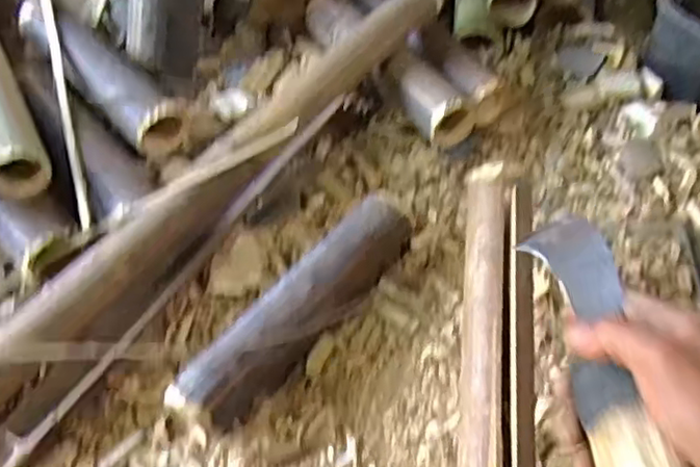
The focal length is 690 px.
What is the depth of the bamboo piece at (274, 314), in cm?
60.4
